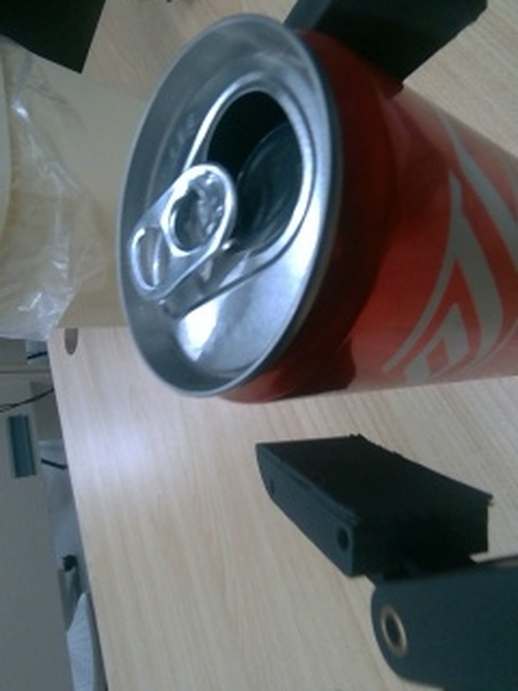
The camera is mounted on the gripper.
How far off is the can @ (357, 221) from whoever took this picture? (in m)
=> 0.058
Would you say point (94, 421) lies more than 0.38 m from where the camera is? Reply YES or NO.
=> YES
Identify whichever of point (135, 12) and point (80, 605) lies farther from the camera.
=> point (80, 605)
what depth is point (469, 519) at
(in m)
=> 0.071
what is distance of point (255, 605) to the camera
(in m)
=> 0.287
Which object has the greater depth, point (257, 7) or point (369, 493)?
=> point (257, 7)
